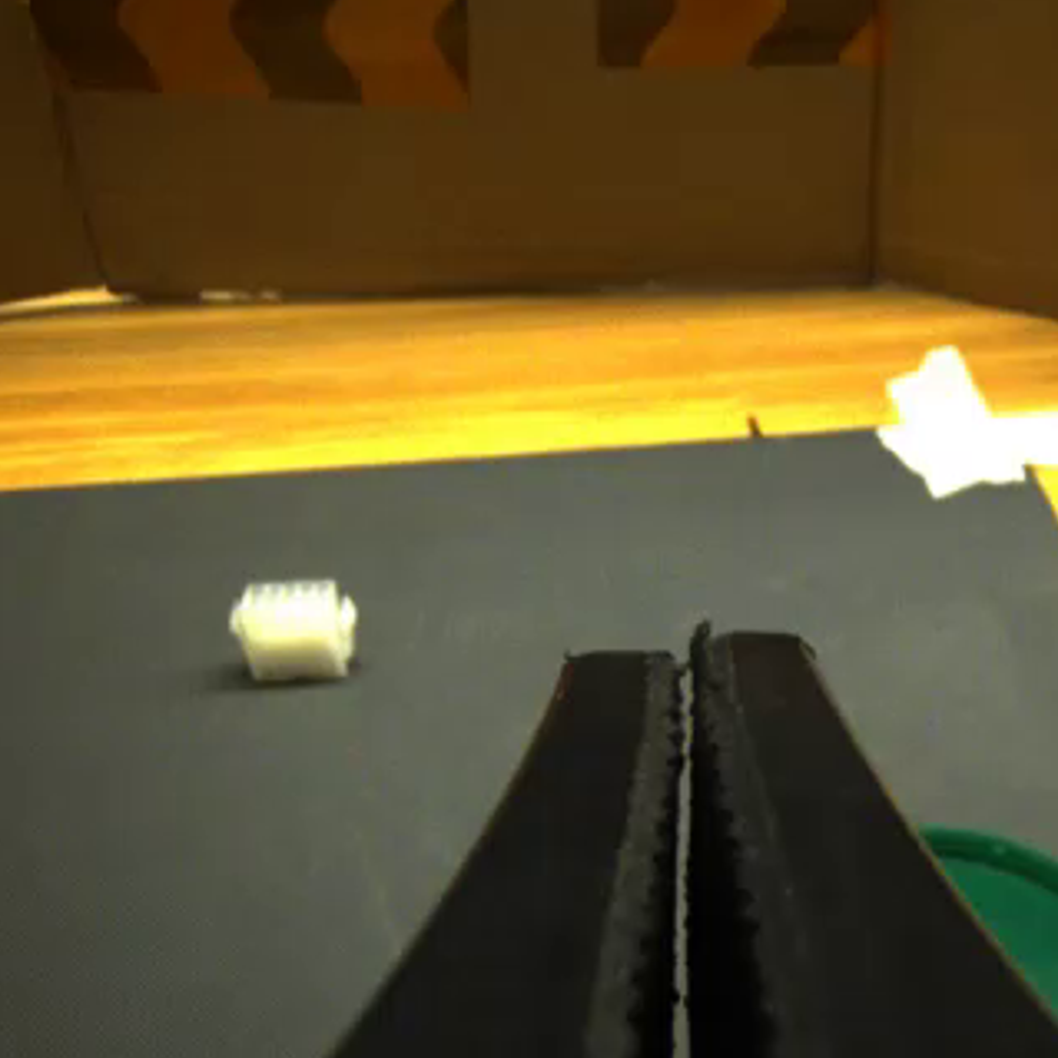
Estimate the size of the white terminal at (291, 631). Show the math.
True size ≈ 2.6 cm
Endpoints: (237, 634), (353, 628)
Size in pixels = √((353 − 237)² + (634 − 628)²) = 116 px
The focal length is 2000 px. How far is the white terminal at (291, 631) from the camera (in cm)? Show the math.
Distance from the camera = focal length × true size ÷ size in pixels = 2000 × 2.6 ÷ 116 = 44.8 cm
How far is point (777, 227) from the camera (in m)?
0.65
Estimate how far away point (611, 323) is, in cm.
64.2
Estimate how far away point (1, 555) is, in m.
0.53
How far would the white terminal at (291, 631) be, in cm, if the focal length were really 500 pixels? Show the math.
Distance from the camera = focal length × true size ÷ size in pixels = 500 × 2.6 ÷ 116 = 11.2 cm
